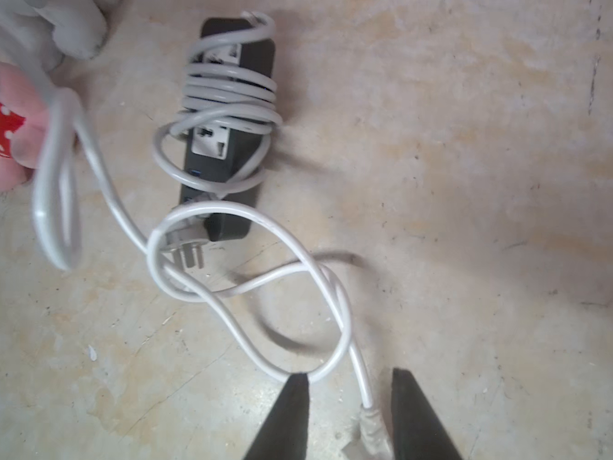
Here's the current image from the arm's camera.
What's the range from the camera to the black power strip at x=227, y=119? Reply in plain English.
Around 9.2 in.
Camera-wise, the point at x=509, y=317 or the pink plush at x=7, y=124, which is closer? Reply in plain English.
Going with the point at x=509, y=317.
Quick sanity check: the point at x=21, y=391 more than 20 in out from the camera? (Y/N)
N.
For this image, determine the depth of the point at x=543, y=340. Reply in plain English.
It's about 7.1 in away.
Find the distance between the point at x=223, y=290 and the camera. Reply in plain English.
Estimated at 10.8 in.
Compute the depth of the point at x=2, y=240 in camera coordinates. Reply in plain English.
16.5 in.
